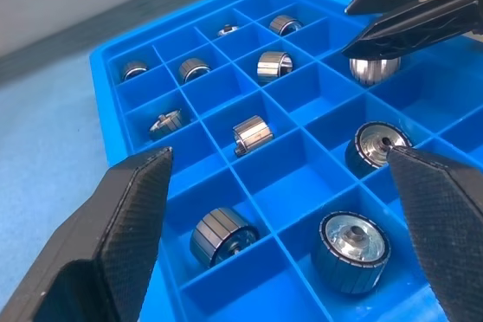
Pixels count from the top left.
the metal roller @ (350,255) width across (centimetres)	3.1
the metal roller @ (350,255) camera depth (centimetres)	15.4
